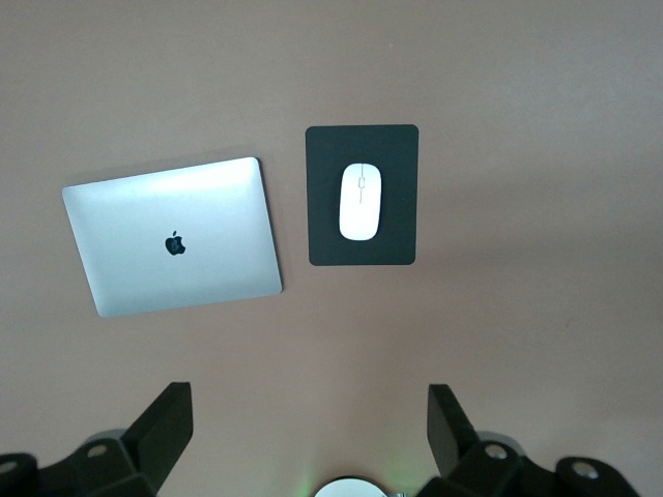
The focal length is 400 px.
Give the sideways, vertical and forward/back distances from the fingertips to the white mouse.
Right: 5.0 centimeters / up: 12.9 centimeters / forward: 42.7 centimeters
